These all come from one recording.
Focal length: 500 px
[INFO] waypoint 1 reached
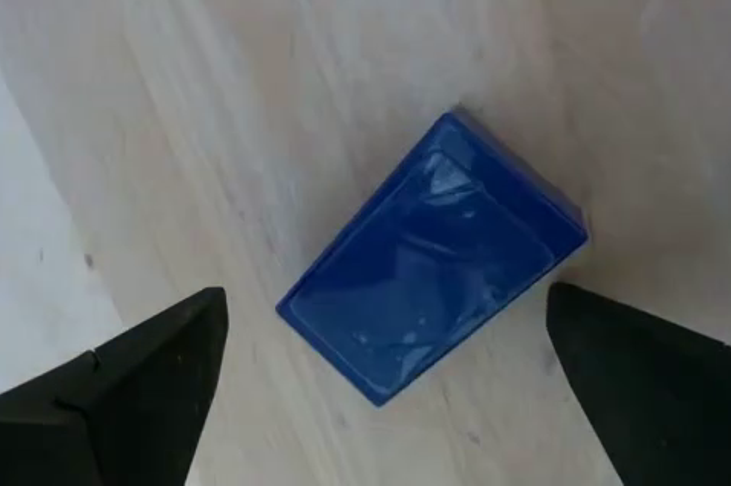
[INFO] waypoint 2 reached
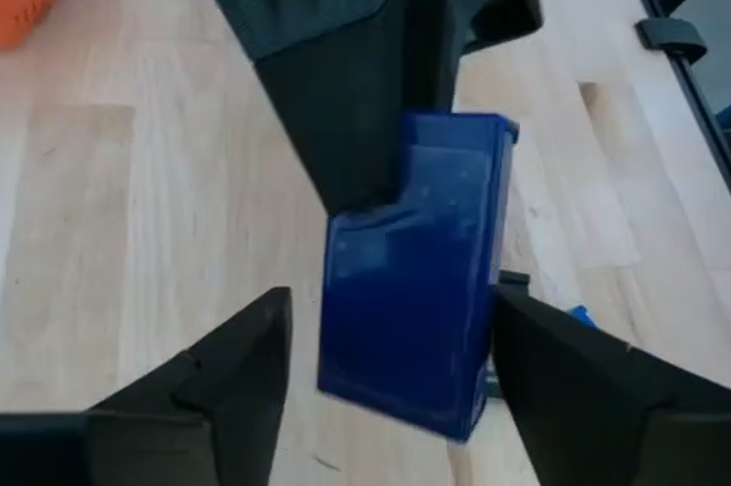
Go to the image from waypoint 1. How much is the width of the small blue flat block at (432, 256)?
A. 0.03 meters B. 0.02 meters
A
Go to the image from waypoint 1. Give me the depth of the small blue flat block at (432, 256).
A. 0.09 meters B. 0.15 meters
A
